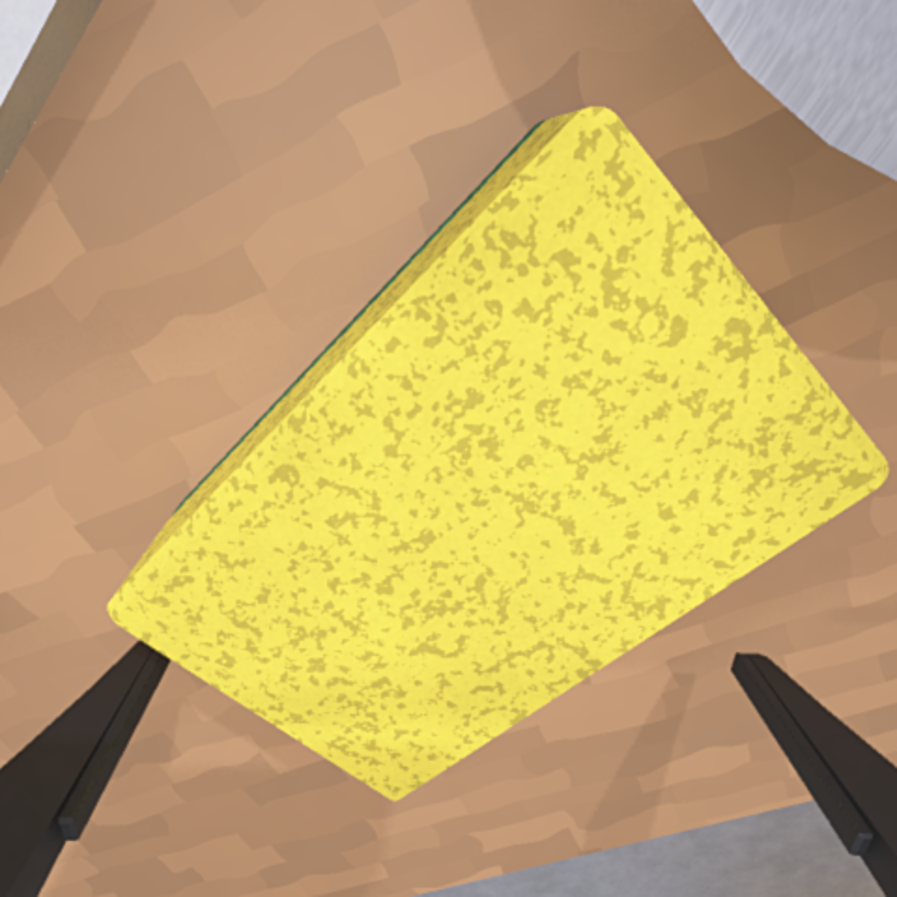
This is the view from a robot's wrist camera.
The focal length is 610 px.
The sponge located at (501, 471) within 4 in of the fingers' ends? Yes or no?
yes

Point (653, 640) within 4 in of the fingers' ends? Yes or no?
yes

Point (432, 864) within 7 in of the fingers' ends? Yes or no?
yes

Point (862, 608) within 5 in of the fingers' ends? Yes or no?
yes

